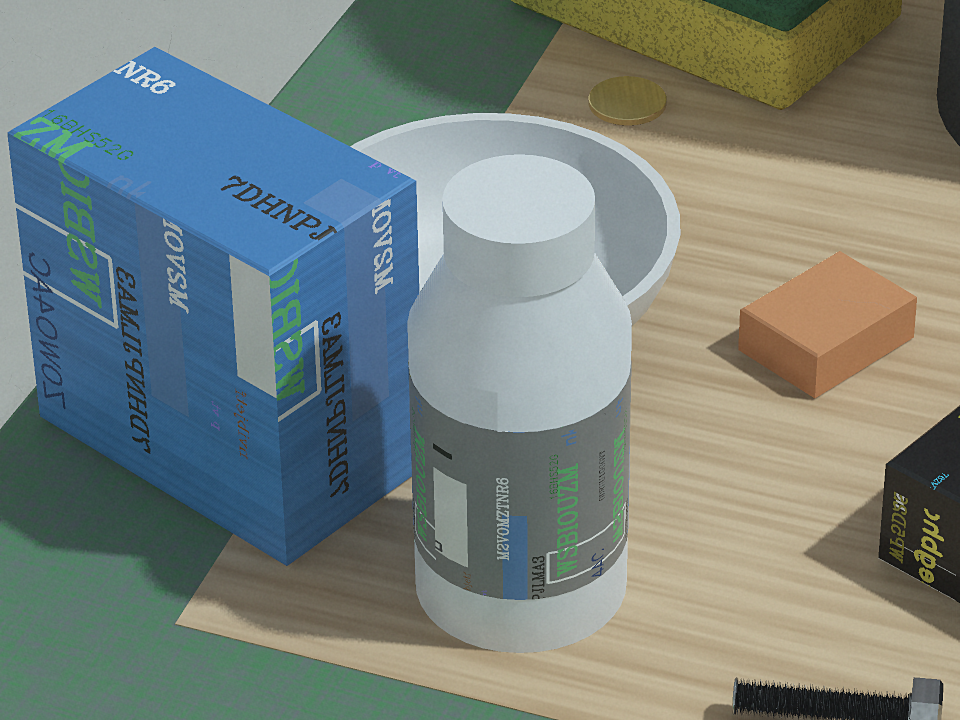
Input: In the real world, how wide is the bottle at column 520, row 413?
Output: 1.8 inches
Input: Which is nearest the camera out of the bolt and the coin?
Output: the bolt
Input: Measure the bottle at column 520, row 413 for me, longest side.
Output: 4.2 inches
